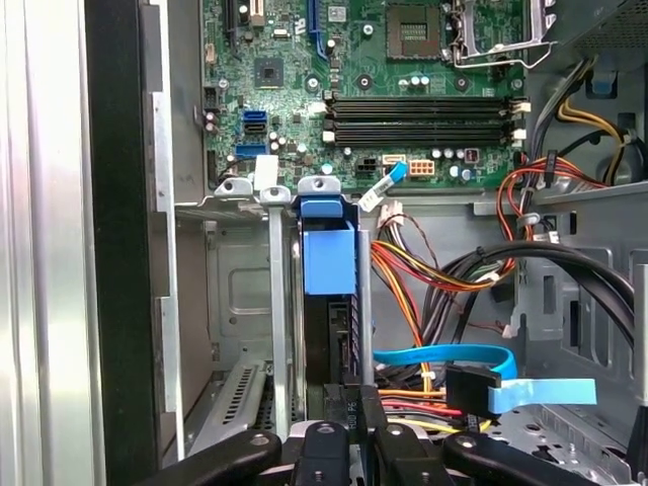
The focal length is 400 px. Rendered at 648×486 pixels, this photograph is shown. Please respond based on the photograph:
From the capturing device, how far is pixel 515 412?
260 mm

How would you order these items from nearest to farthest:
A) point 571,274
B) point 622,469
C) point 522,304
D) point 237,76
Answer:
point 622,469 → point 571,274 → point 522,304 → point 237,76

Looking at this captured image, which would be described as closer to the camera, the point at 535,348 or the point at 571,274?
the point at 571,274

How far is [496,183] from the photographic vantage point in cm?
31.3

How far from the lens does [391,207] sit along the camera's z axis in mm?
312

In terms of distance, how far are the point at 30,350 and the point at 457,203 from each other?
0.36 metres

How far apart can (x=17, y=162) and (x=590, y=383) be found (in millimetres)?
388

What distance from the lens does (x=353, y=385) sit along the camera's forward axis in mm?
151

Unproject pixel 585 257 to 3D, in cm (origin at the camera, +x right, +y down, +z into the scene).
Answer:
(14.8, 0.5, 22.4)

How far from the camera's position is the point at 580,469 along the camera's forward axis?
194 mm

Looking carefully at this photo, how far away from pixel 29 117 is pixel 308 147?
21.9 cm

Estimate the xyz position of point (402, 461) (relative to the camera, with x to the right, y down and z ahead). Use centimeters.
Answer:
(1.8, 4.9, 9.2)

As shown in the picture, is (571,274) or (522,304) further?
(522,304)

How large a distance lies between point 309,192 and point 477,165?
0.657 ft

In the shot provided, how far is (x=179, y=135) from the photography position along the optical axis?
0.812ft

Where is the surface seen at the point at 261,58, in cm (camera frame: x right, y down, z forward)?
(-4.7, -14.3, 29.9)

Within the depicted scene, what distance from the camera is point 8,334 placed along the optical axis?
0.31 metres

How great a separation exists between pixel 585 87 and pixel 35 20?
0.44m

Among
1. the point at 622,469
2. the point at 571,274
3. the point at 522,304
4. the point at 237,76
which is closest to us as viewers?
the point at 622,469

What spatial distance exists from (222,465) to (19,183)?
1.057 feet

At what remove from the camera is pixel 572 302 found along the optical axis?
0.933ft

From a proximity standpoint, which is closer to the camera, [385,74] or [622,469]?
[622,469]

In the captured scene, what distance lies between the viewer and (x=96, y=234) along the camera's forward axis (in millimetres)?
144
